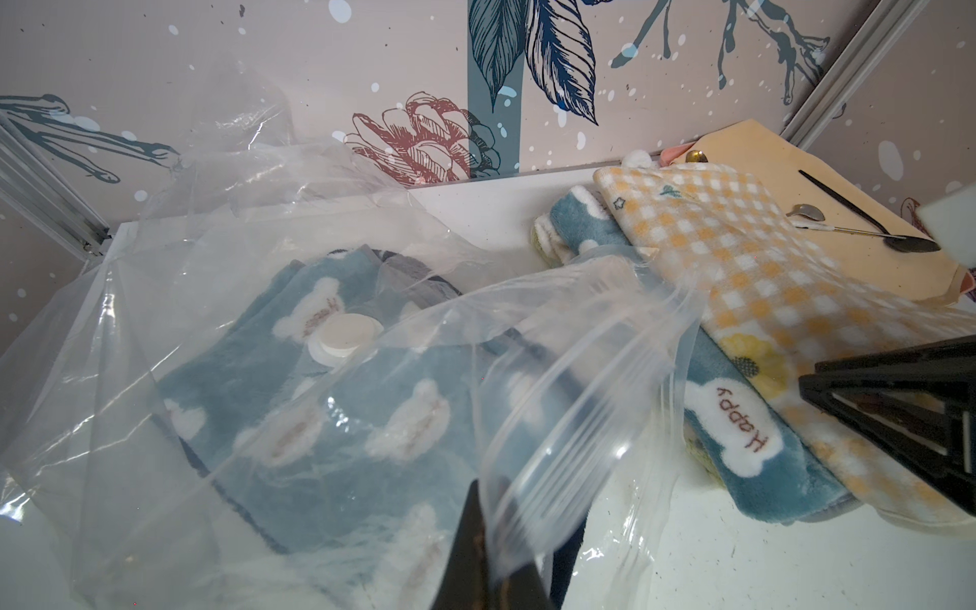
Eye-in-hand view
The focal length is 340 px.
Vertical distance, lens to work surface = 0.344 m
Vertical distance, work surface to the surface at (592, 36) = 0.156 m
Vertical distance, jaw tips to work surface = 0.237 m
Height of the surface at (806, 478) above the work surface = 0.088 m
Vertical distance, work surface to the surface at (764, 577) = 0.000 m
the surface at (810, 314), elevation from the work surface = 0.147 m
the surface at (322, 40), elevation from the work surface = 0.171 m
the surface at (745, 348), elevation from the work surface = 0.116 m
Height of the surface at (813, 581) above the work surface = 0.000 m
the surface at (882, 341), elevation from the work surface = 0.159 m
